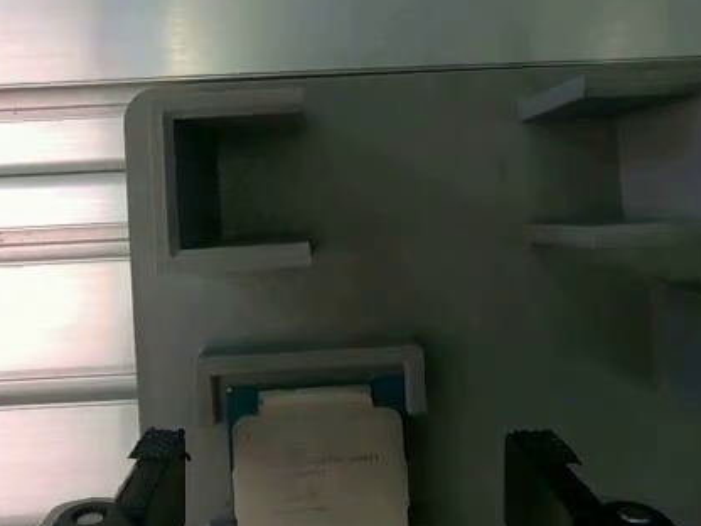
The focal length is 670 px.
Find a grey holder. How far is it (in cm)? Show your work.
Pixel: (668, 118)
Opposite edges: (622, 72), (634, 247)
Apparent size = √((634 − 622)² + (247 − 72)²) = 175 px
True size ≈ 3.8 cm
Distance from the camera = focal length × true size / apparent size = 670 × 3.8 / 175 = 14.5 cm
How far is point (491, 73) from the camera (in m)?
0.183
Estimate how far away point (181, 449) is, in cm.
13.3
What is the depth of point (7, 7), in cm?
18.6
